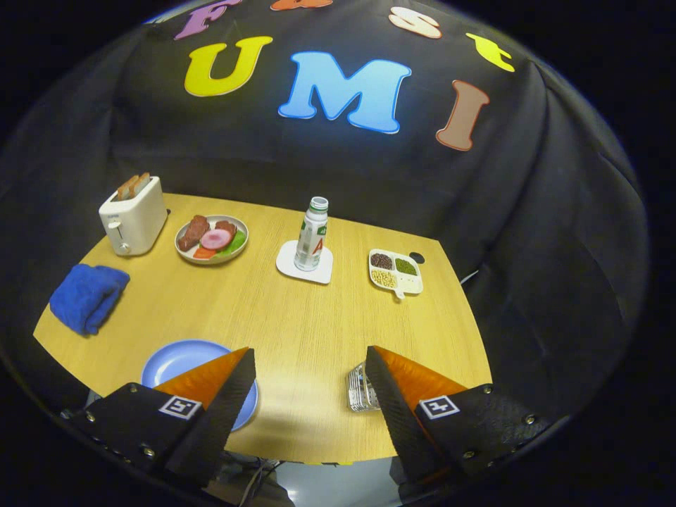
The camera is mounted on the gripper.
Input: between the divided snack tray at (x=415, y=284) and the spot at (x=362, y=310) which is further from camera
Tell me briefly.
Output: The divided snack tray at (x=415, y=284), by depth.
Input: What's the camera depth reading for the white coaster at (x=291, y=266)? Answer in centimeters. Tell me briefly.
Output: Roughly 55.7 cm.
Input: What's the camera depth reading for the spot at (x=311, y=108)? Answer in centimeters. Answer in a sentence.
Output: It's 51.0 cm away.
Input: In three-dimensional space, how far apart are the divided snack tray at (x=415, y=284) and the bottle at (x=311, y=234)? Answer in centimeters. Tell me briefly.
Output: Somewhere around 31.1 cm.
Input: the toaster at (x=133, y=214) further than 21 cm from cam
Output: Yes
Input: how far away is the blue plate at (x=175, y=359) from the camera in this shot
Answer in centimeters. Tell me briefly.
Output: Approximately 28.0 cm.
